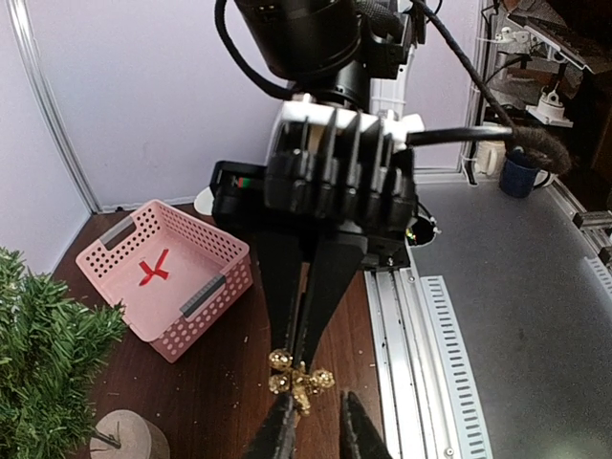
> What is the direct line distance between the point at (x=185, y=126) and the point at (x=255, y=188), in cm? Leave out the unit.
63.7
> Report the depth value at the point at (x=184, y=417). Report lengths in cm. Leave out the unit.
35.8
> Find the depth of the point at (x=522, y=249). Report lengths in cm. Leave out the unit.
52.3
> What's the camera depth reading for the point at (x=76, y=277), in cm? Leave out the unit.
56.7
> What's the z-distance of the point at (x=255, y=188) from the camera, in cm? Leave out the unit.
14.2
> I want to know how far the point at (x=477, y=109) is from the camera. Report lengths in cm. Leave out the unit.
61.0
